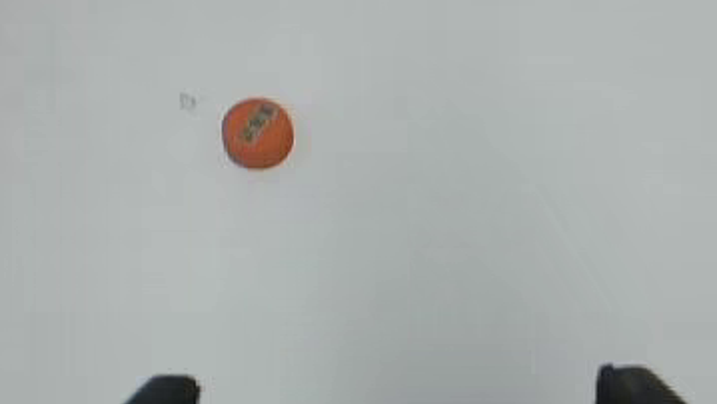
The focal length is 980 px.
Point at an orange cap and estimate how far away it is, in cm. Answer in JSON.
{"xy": [254, 129], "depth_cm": 40.2}
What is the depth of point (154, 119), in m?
0.42
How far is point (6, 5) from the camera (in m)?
0.44
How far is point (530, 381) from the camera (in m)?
0.37
